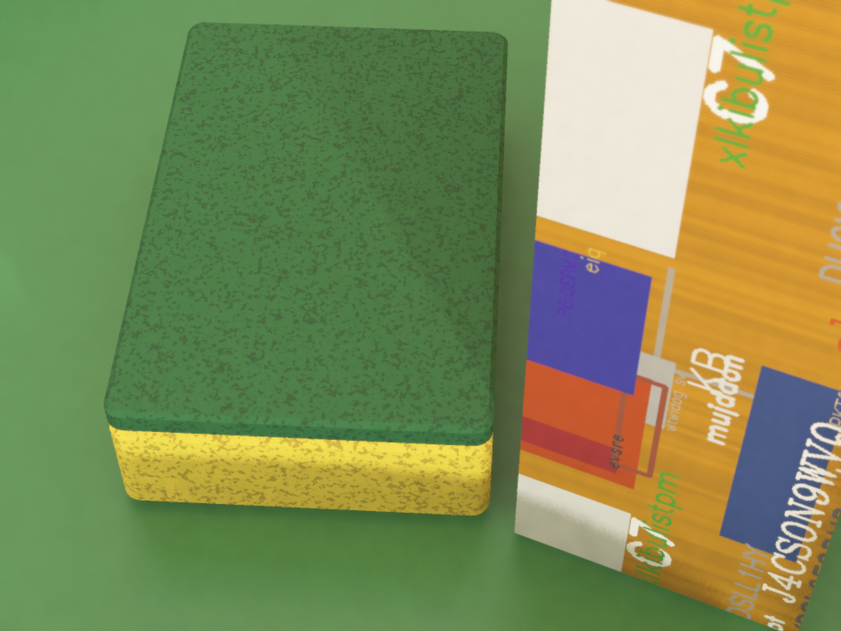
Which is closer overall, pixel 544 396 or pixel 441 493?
pixel 544 396

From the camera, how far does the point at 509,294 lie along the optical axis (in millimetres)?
363

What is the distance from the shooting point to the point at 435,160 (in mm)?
346

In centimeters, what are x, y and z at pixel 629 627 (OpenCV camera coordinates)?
(4.0, 5.9, 31.0)

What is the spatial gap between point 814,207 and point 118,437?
5.72 inches

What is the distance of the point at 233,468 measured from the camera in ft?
1.035

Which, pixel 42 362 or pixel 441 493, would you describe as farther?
pixel 42 362

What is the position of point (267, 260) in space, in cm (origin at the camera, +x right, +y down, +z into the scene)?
(-3.1, -1.1, 32.8)

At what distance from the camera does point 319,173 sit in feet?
1.129

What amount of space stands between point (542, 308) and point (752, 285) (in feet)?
0.126

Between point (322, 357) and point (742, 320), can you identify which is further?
point (322, 357)

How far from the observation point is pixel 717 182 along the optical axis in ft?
0.758

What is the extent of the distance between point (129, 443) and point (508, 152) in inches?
5.05

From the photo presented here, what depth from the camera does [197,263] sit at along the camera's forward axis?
328 mm

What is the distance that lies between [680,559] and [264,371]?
86 mm

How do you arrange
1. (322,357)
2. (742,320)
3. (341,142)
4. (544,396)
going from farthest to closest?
(341,142) > (322,357) > (544,396) > (742,320)

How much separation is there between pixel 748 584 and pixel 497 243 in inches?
3.32

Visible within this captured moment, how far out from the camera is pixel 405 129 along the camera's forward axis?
1.156 ft

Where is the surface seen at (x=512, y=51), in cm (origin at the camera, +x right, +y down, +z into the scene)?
(2.3, -6.7, 41.5)

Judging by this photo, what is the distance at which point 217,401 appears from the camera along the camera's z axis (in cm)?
30.6

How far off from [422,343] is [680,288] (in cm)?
7.6

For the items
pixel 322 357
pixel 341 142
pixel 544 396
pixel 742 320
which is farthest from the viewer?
pixel 341 142

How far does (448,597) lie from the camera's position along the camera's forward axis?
314 millimetres
